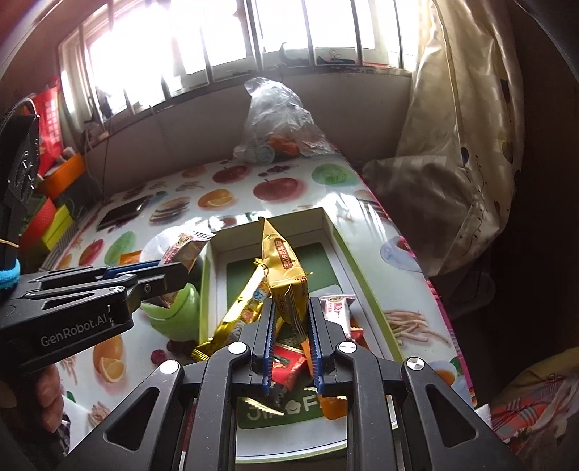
Tell me whether pixel column 441, row 304 is closer to the camera than pixel column 375, row 176. Yes or no?
Yes.
How far from the camera would you say the gold foil snack pack near column 284, row 275 is?
Approximately 11.0 cm.
Depth estimate for pixel column 300, row 327, please.
Approximately 10.9 cm.
